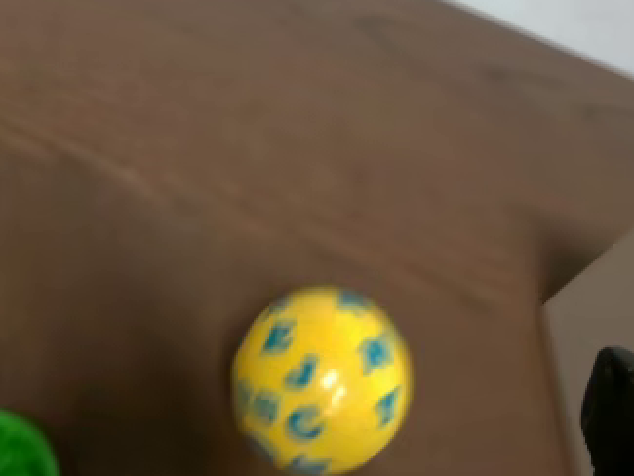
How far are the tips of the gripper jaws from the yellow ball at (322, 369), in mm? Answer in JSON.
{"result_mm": 122}

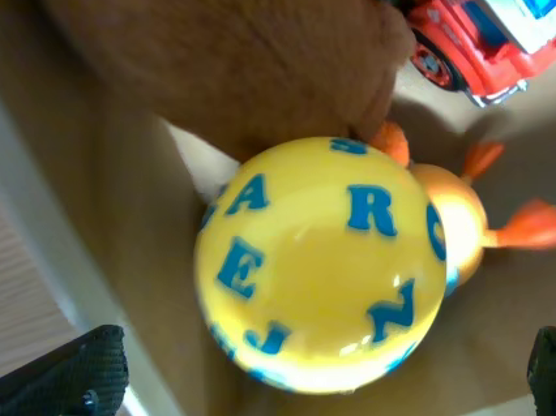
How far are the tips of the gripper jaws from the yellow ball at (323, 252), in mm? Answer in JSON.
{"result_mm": 24}

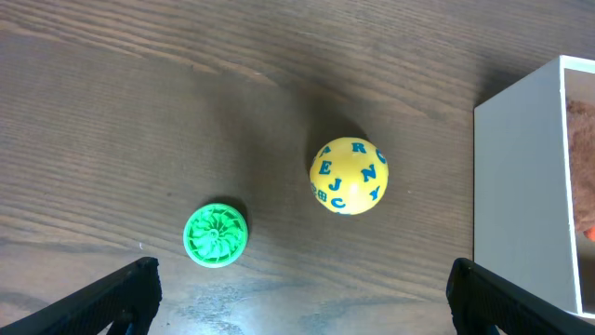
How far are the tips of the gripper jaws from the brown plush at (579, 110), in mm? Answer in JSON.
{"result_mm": 284}

